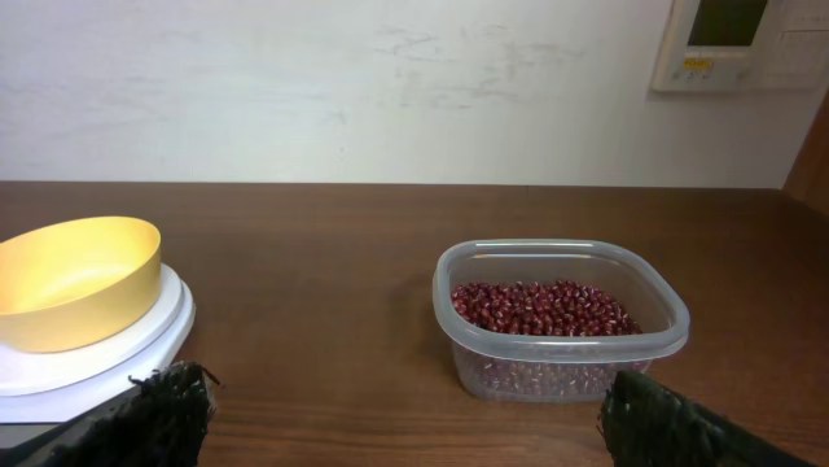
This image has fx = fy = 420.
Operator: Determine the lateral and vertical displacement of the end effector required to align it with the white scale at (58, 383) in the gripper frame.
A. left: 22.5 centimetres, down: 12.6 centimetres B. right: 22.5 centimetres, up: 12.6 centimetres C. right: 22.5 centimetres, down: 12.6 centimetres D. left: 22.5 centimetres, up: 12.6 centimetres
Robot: A
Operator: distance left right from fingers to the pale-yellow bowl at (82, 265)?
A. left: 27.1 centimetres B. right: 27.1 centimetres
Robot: A
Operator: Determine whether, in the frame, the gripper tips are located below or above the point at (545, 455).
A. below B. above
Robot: B
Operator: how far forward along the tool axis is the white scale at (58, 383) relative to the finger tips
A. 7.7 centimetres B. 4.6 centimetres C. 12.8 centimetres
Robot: C
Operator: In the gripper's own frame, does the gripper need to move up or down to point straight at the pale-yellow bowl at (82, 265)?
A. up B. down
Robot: B
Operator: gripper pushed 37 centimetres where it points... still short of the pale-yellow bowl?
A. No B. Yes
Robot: A
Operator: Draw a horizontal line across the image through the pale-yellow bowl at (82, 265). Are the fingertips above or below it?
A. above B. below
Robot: B
